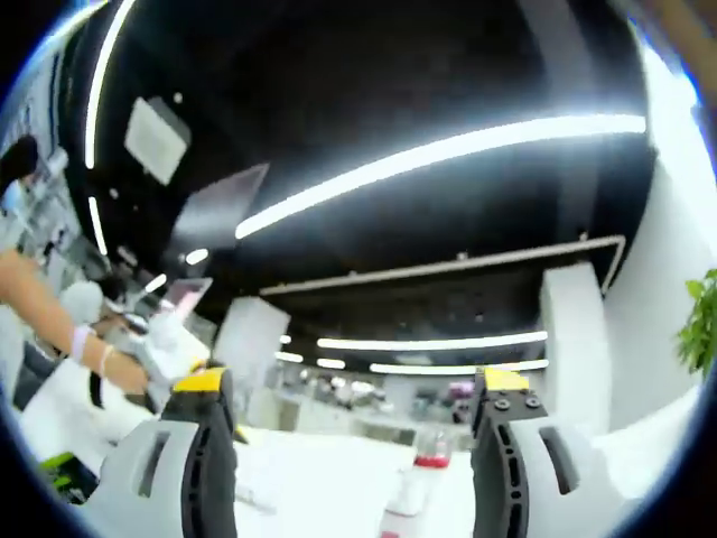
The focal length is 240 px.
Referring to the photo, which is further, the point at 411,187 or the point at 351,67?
the point at 411,187

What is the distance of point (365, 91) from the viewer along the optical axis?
5.039 ft

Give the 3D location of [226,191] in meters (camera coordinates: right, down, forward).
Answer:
(-0.533, -0.321, 0.846)

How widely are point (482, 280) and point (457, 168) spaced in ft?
5.555

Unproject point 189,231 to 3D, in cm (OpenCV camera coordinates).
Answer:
(-72.8, -16.4, 85.5)

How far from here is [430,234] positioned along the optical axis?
271.4 centimetres

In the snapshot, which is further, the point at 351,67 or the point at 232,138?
the point at 232,138

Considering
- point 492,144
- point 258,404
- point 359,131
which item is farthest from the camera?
point 258,404

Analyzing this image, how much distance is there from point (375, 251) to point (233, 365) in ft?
9.982

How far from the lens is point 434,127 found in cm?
165.1

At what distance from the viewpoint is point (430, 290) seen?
341.5 centimetres

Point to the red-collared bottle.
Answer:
(417, 479)

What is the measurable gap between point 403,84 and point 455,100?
16.55 inches

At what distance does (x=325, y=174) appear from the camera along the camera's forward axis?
2336 mm

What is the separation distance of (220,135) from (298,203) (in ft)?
4.256

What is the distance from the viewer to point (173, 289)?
80.1cm

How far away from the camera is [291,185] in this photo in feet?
8.252

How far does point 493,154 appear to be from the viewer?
1709 millimetres
